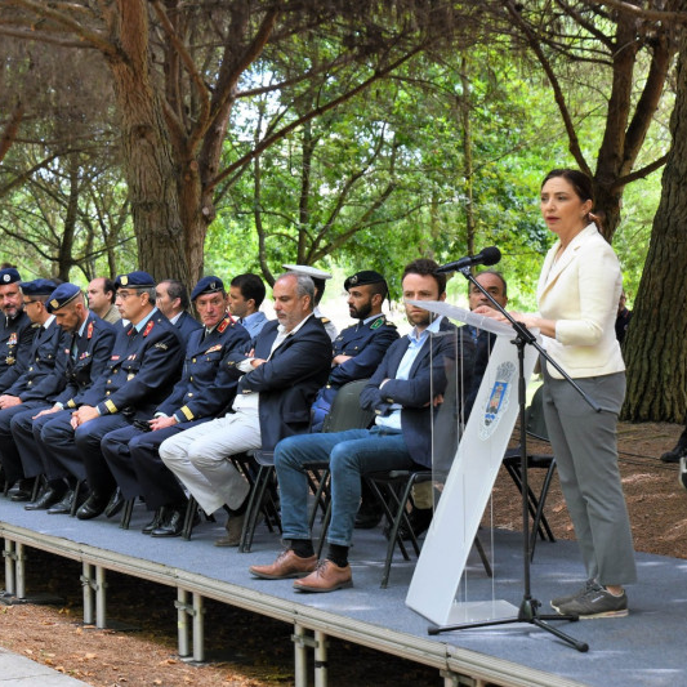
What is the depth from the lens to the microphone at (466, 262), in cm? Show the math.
Edges: (437, 269), (501, 253)
Actual size parallel to the image plane ≈ 22.1 cm
Apparent size = √((501 - 437)² + (269 - 253)²) = 66 px
Focal length ≈ 1280 px
Depth = focal length · actual size / apparent size = 1280 · 22.1 / 66 = 428.6 cm
